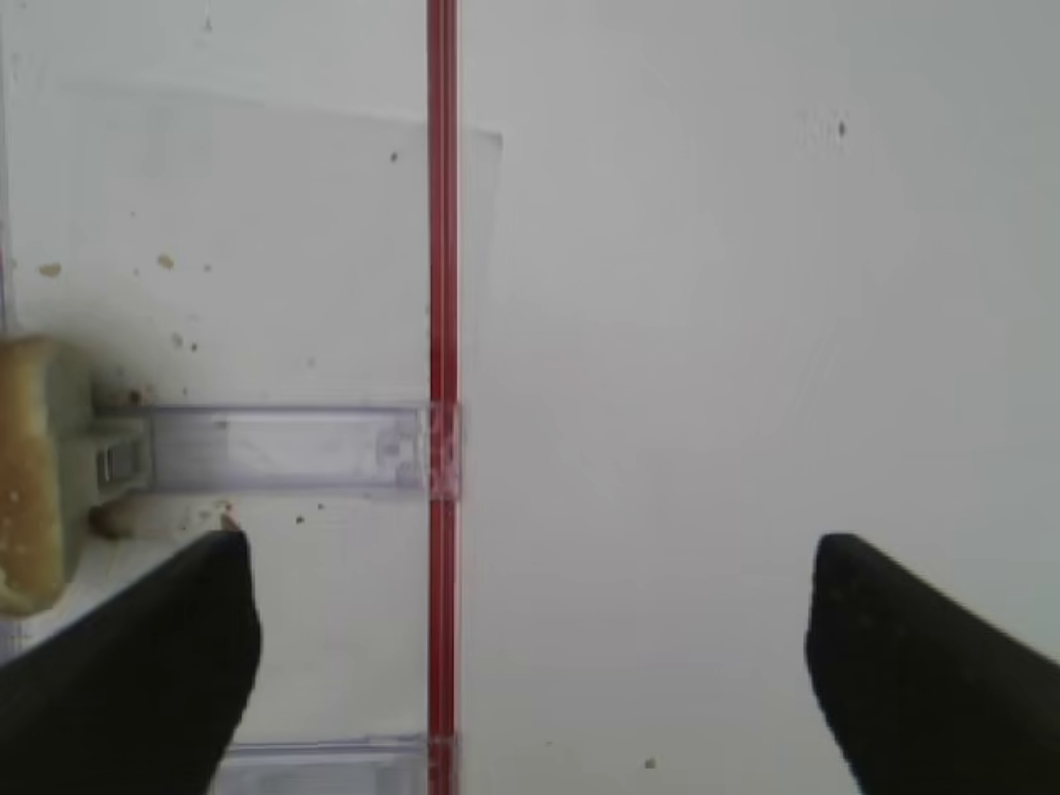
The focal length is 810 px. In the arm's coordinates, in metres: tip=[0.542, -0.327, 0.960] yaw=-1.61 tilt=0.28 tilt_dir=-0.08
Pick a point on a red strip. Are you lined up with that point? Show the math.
Red strip: pixel (443, 332)
Spot straight below the gripper: (523, 408)
Gap right in the image ≈ -0.031 m
Gap up in the image ≈ 0.030 m
Image right, in the arm's axes = (cos(yaw), sin(yaw)) = (cos(-1.61), sin(-1.61)) = (-0.039, -0.999)
Image up, in the arm's axes = (-sin(yaw), cos(yaw)) = (0.999, -0.039)
Move = gap right × image right + gap up × image up = -0.031 × (-0.039, -0.999) + 0.030 × (0.999, -0.039) = (0.031, 0.030) m
New position = tip + move = (0.542, -0.327) + (0.031, 0.030) = (0.573, -0.297) m
Distance to move = √(0.031² + 0.030²) = 0.043 m
Lined up (within 0.02 m)? 0.043 ≥ 0.02, so no
